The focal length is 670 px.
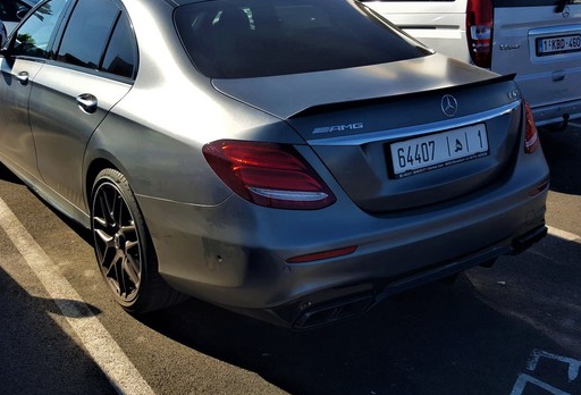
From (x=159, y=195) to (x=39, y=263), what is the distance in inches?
57.0

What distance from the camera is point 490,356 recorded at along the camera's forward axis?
113 inches

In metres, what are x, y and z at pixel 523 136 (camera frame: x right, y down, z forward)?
(1.03, -0.27, 2.97)

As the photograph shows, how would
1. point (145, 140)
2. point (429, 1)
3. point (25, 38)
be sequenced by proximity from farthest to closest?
point (429, 1) > point (25, 38) > point (145, 140)

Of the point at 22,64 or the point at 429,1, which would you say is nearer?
the point at 22,64

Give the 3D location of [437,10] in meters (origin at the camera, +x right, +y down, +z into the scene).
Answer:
(1.11, -1.42, 5.05)

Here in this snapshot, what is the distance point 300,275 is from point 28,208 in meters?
2.96

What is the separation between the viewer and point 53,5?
4.10 meters

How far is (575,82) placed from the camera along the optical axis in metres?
5.28

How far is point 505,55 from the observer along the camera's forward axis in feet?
16.0

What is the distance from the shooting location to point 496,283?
351 cm

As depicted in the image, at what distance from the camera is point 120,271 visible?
3.19m

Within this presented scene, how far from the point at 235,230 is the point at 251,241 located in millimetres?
76

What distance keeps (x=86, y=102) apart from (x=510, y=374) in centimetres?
226

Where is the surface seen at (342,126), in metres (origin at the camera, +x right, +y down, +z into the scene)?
(0.19, -0.26, 2.40)

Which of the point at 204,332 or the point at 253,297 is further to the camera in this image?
the point at 204,332

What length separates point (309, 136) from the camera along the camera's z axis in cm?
236

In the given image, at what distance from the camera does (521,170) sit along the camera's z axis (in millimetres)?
2906

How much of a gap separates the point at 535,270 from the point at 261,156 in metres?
2.01

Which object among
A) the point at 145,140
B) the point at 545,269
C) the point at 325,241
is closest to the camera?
the point at 325,241

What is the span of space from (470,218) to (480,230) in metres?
0.09

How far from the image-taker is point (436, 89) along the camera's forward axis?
2.64 meters

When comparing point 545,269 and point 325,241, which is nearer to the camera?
point 325,241
